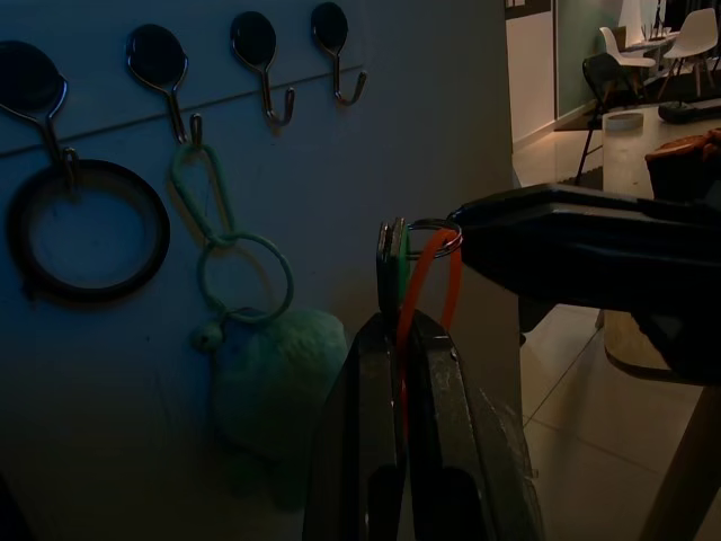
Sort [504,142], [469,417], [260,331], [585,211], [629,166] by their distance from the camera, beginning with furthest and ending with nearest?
1. [629,166]
2. [504,142]
3. [260,331]
4. [585,211]
5. [469,417]

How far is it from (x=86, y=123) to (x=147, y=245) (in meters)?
0.05

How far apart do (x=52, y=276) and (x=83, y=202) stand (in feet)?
0.09

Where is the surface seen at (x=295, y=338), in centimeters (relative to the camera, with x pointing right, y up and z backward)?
(-2.7, -2.8, -19.0)

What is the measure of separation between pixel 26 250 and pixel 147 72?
2.99 inches

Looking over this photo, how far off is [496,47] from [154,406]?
0.30 meters

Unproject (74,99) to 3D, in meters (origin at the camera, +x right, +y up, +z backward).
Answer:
(-0.097, 0.059, -0.151)

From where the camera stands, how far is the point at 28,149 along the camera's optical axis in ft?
0.47

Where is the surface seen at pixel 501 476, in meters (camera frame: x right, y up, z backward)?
(0.021, -0.030, -0.066)

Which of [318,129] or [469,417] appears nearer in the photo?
[469,417]

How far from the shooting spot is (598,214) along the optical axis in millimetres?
125

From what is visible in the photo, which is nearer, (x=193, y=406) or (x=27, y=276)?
(x=27, y=276)

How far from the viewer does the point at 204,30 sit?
17.7 cm

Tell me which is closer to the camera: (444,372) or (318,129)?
(444,372)

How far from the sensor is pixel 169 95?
0.562 ft

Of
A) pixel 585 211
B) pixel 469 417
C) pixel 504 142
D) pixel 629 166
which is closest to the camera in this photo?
pixel 469 417

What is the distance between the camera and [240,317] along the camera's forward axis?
0.643 feet

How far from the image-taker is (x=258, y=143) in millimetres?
202

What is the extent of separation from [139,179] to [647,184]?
0.79 meters

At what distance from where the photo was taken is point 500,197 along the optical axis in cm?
13.4

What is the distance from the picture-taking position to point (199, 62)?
178 millimetres

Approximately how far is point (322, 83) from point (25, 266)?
0.15m

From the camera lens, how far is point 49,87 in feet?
0.48
